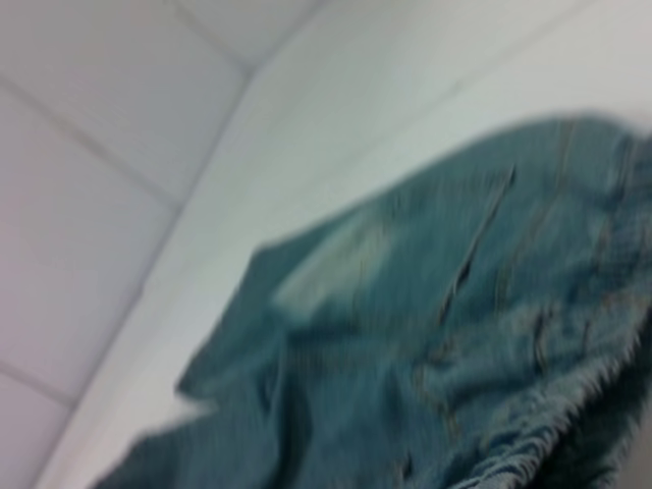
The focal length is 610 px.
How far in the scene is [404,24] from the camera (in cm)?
83.0

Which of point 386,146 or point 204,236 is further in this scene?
point 204,236

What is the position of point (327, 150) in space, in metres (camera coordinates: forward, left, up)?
(0.792, 0.006, 0.123)

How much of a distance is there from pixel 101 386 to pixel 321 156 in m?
0.531

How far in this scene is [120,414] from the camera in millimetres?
840

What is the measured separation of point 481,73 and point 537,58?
71 mm

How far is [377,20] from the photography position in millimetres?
948

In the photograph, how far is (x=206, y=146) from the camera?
1263mm

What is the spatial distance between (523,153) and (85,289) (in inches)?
32.81

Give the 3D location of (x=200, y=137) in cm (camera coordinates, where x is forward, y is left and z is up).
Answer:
(125.7, 26.8, 22.1)

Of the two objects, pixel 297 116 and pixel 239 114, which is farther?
pixel 239 114

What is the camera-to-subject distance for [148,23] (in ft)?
4.085

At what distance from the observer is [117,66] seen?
117.9cm

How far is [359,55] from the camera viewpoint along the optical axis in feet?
3.052

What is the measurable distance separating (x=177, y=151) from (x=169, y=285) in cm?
31.2

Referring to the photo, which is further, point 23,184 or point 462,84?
point 23,184

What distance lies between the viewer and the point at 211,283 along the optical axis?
33.74 inches
